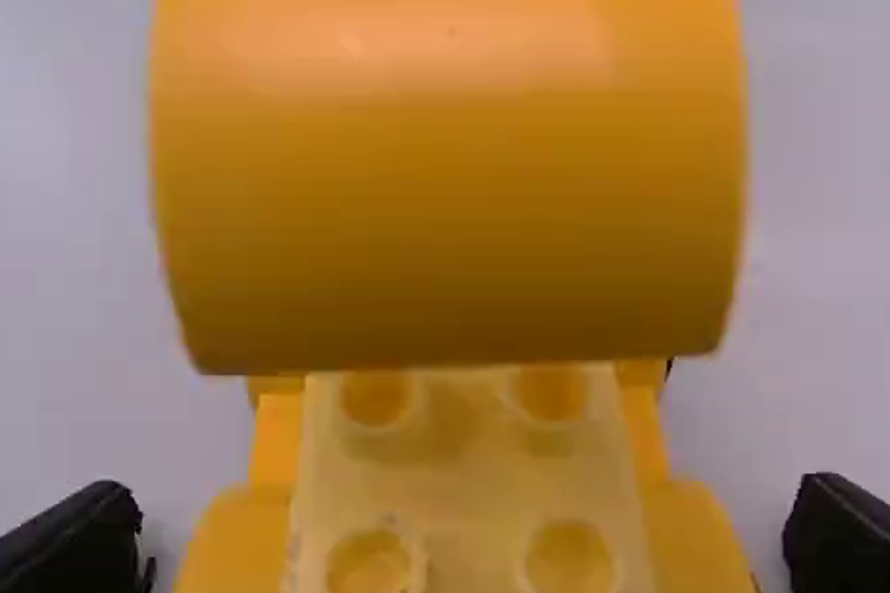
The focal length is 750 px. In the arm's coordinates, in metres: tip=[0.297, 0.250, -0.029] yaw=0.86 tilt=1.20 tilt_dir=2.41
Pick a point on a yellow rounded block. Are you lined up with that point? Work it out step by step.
Yellow rounded block: pixel (451, 163)
Going straight down, the gripper lands at: (467, 520)
Offset right in the picture ~ -0.002 m
Offset up in the picture ~ -0.008 m (measured parallel to the ground, though from here the point appears above the landing spot)
Picture right, in the arm's axes = (cos(yaw), sin(yaw)) = (cos(0.86), sin(0.86)) = (0.652, 0.758)
Picture up, in the arm's axes = (-sin(yaw), cos(yaw)) = (-0.758, 0.652)
Move = offset right * picture right + offset up * picture up = -0.002 * (0.652, 0.758) + (-0.008) * (-0.758, 0.652) = (0.005, -0.007) m
Goal = tip + move = (0.297, 0.250) + (0.005, -0.007) = (0.302, 0.243) m
Distance to move = sqrt(0.005**2 + (-0.007)**2) = 0.009 m
Lined up (within 0.02 m)? 0.009 < 0.02, so yes
